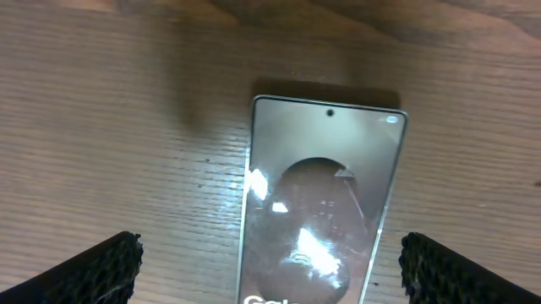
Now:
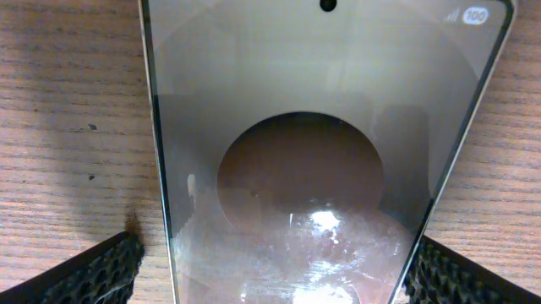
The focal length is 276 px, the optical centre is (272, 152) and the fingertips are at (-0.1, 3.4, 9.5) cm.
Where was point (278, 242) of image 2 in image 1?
[304, 226]
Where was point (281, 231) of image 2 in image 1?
[306, 220]
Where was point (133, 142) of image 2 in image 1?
[227, 168]
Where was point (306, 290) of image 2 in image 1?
[319, 259]
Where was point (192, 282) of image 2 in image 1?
[251, 253]
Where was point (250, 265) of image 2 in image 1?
[288, 241]
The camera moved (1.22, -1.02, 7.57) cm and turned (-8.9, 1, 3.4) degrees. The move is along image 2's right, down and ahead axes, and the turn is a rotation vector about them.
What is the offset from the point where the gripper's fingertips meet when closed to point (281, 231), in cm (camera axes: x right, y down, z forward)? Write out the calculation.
Same point in image 1: (306, 220)
Lens distortion: small
Without the rotation = (306, 220) rotated by (8.9, -1, -3.4) degrees = (303, 174)
Parallax in y = 174 - 231 = -57 px
Pixels from centre = 174 - 152 = 22 px
Depth = (focal length * move down - pixels from centre * move ahead) / parallax = (276 * (-1.02) - 22 * 7.57) / (-57) = (-281.52 - 166.54) / (-57) = -448.06 / (-57) = 7.9 cm
Right of the camera = (x - centre x) * depth / focal length = (281 - 272) * 7.9 / 276 = 0.3 cm
Down from the camera = (y - centre y) * depth / focal length = (231 - 152) * 7.9 / 276 = 2.3 cm
Offset = (right, down, depth) - fingertips = (0.3, 2.3, 7.9) - (-0.1, 3.4, 9.5) = (0.4, -1.1, -1.6) cm
Is that point where the fingertips would close? maybe
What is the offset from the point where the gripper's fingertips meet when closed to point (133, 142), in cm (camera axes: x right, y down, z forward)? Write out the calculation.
Same point in image 1: (227, 168)
Lens distortion: small
Without the rotation = (227, 168) rotated by (8.9, -1, -3.4) degrees = (222, 128)
Parallax in x = 222 - 133 = 89 px
Pixels from centre = 222 - 272 = -50 px
Depth = (focal length * move right - pixels from centre * move ahead) / parallax = (276 * 1.22 - (-50) * 7.57) / 89 = (336.72 - (-378.5)) / 89 = 715.22 / 89 = 8.0 cm
Right of the camera = (x - centre x) * depth / focal length = (133 - 272) * 8.0 / 276 = -4.0 cm
Down from the camera = (y - centre y) * depth / focal length = (142 - 152) * 8.0 / 276 = -0.3 cm
Offset = (right, down, depth) - fingertips = (-4.0, -0.3, 8.0) - (-0.1, 3.4, 9.5) = (-3.9, -3.7, -1.5) cm
Is that point where the fingertips would close? no
